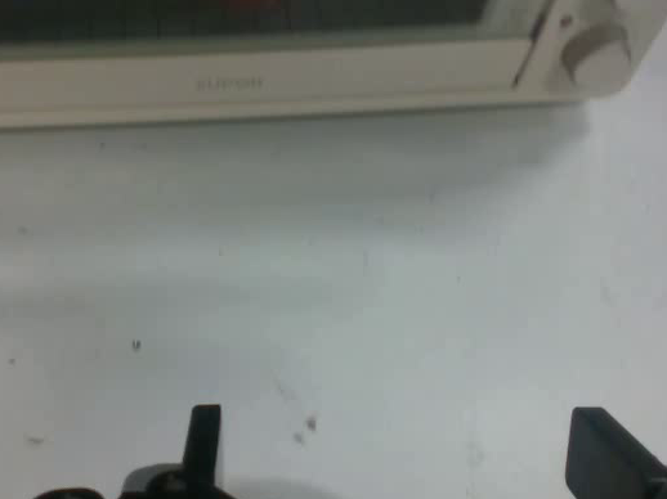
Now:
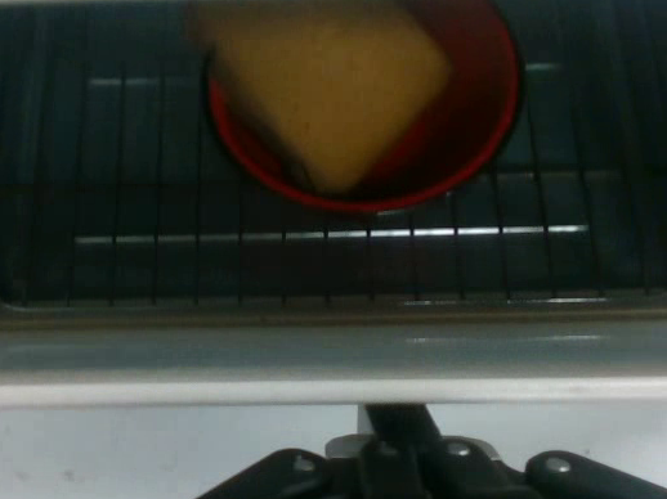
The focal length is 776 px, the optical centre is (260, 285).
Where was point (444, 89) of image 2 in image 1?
out of view
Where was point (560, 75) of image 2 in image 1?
out of view
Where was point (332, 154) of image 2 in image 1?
out of view
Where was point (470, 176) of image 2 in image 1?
out of view
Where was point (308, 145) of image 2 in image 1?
out of view
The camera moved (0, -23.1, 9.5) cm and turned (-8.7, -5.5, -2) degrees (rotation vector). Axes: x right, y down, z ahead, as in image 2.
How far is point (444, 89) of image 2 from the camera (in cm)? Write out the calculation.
In image 1: out of view, so can't triangulate
Depth: about 40.2 cm
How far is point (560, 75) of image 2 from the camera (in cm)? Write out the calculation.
In image 1: out of view, so can't triangulate
Depth: about 47.6 cm
